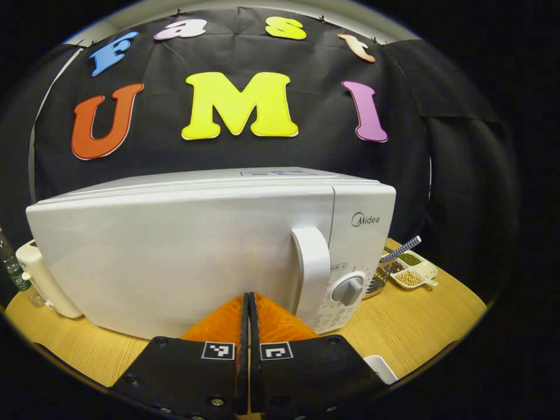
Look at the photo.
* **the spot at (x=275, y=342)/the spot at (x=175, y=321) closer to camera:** spot at (x=275, y=342)
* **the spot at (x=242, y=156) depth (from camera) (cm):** 51
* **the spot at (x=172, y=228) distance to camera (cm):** 11
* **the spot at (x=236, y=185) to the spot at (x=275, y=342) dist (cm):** 12
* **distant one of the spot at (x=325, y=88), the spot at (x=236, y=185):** spot at (x=325, y=88)
